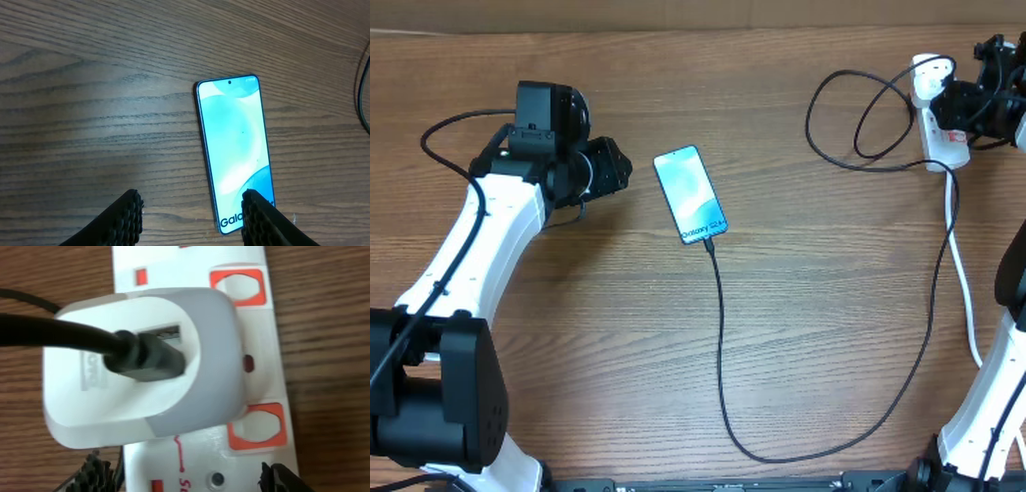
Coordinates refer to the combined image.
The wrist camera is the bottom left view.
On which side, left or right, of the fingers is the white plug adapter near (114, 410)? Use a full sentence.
Measured against the claw, the white plug adapter near (114, 410) lies left.
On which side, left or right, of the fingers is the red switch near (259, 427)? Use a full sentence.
Measured against the claw, the red switch near (259, 427) lies right.
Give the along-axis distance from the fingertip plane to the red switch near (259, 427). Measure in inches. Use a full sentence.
In the pointing direction, the distance still to close between the jaws and the red switch near (259, 427) is 1.0 in.
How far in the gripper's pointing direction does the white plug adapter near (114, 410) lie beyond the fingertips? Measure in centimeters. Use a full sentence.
Along the gripper's pointing direction, the white plug adapter near (114, 410) lies ahead of the fingertips by 0.6 cm.
